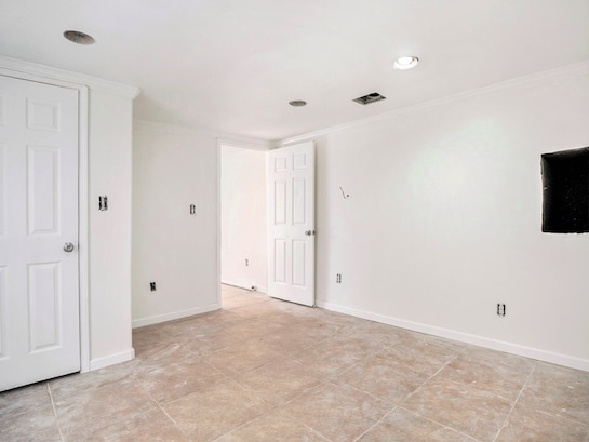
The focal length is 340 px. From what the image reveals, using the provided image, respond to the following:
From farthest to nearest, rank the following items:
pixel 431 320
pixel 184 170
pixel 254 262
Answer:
pixel 254 262 → pixel 184 170 → pixel 431 320

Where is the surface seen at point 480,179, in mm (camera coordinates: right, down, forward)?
(1652, -364, 2975)

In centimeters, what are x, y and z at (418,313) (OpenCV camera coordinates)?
(126, 94, 340)

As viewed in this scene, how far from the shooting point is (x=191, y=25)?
6.37 ft

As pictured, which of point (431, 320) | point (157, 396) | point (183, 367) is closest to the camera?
point (157, 396)

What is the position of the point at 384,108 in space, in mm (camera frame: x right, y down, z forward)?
(918, -1146, 3451)

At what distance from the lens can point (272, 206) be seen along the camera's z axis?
489 centimetres

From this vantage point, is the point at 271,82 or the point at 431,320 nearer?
the point at 271,82

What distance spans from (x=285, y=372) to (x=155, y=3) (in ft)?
8.09

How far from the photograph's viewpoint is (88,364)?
264 centimetres

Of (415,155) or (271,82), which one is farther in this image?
(415,155)

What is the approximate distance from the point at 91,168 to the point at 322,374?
2358mm

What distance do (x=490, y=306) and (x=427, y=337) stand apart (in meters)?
0.64

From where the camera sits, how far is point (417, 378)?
2.39m

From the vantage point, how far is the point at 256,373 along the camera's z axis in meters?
2.54

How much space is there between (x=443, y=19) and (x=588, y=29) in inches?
36.2

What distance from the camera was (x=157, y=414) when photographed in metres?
2.03

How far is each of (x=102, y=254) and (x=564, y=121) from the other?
372cm

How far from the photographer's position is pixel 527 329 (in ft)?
8.89

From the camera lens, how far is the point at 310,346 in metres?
3.05

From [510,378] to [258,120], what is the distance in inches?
131

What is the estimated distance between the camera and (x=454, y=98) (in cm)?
308
